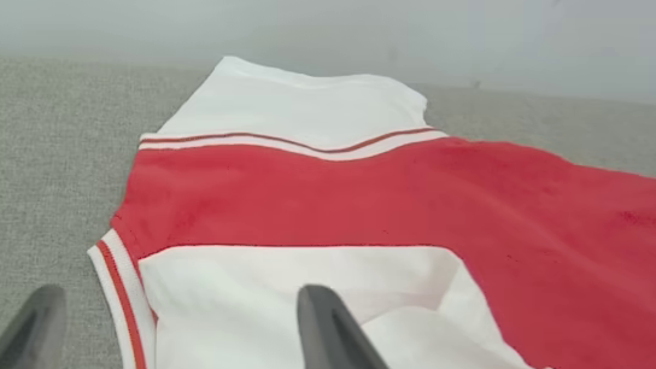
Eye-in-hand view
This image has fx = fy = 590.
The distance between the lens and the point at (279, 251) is 8.9 inches.
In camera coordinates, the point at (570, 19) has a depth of 21.6 inches.
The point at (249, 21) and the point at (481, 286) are 12.2 inches apart.
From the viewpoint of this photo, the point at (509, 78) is 22.9 inches away.
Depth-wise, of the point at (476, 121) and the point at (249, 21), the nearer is the point at (476, 121).
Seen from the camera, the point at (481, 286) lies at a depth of 9.9 inches.
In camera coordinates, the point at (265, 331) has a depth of 7.8 inches.
